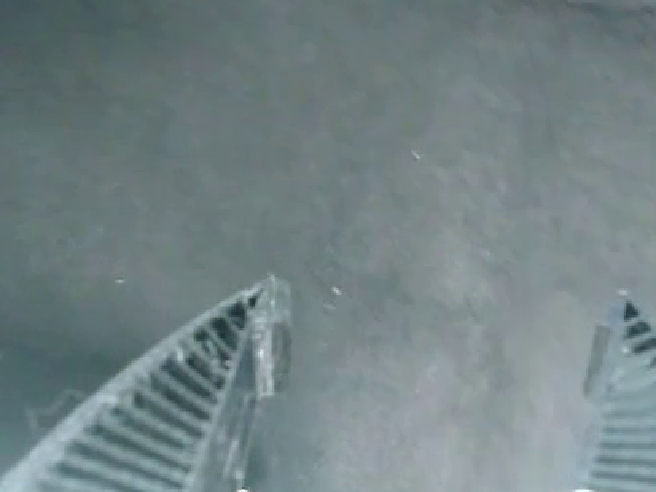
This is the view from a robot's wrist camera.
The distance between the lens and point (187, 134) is 260 millimeters.
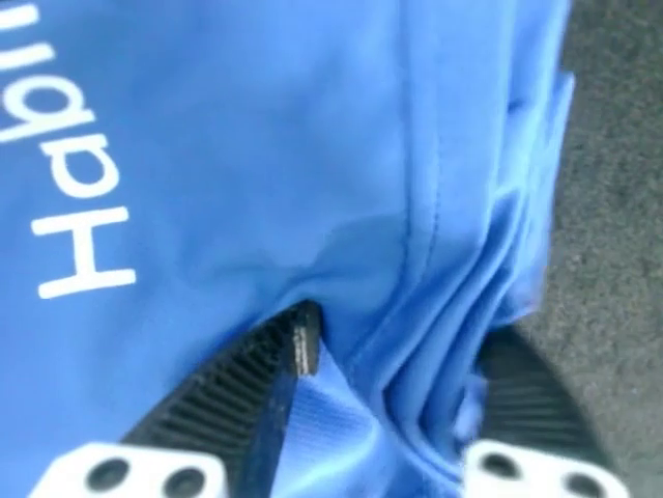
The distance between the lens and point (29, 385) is 123 millimeters.
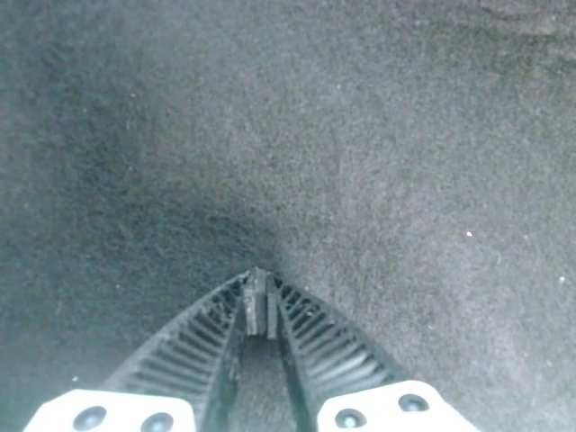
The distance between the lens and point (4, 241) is 120 millimeters.
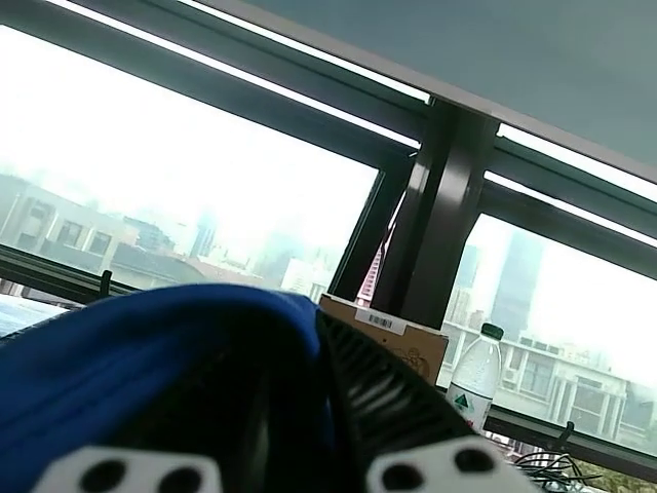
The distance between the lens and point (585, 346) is 1176 millimeters.
